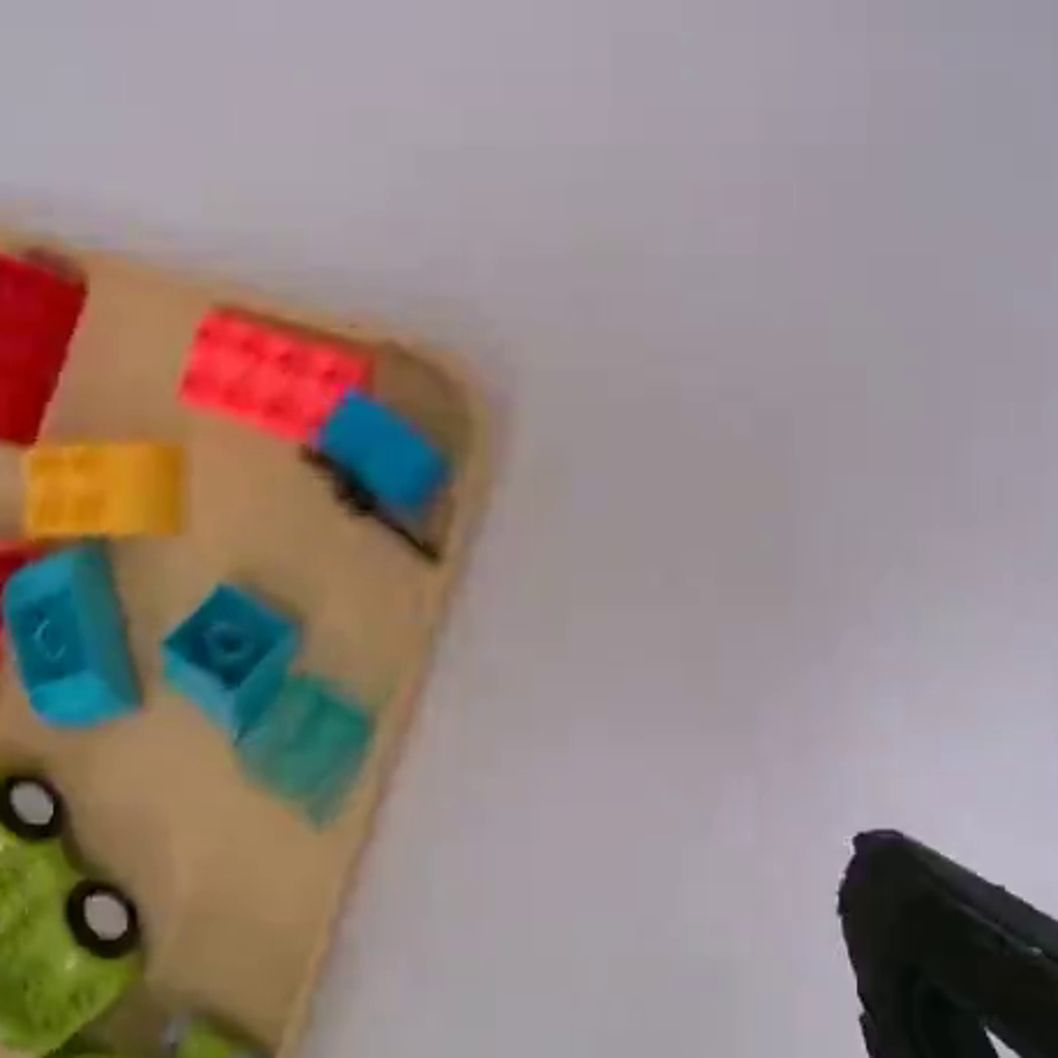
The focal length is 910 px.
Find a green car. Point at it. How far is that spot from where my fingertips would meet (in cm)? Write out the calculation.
Where the fingertips would meet: at (410, 886), depth ≈ 9.5 cm
Green car: at (58, 948), depth ≈ 30.4 cm
Ahead = object depth − fingertip depth = 30.4 − 9.5 = 20.9 cm
Right of the fingertips ≈ -11.8 cm
Down from the fingertips ≈ 9.8 cm
Straight-line distance = √(ahead² + right² + down²) = √(20.9² + (-11.8)² + 9.8²) = 25.9 cm
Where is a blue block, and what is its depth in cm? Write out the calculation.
Location: (58, 601)
Edge pixels: (47, 558), (92, 723)
Size in pixels = √((92 − 47)² + (723 − 558)²) = 171 px
Physical size ≈ 5.9 cm
Distance = focal length × physical size / size in pixels = 910 × 5.9 / 171 = 31.4 cm
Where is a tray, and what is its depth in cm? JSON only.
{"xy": [239, 885], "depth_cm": 31.1}
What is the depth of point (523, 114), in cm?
28.0
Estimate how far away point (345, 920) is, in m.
0.301
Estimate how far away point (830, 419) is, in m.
0.251
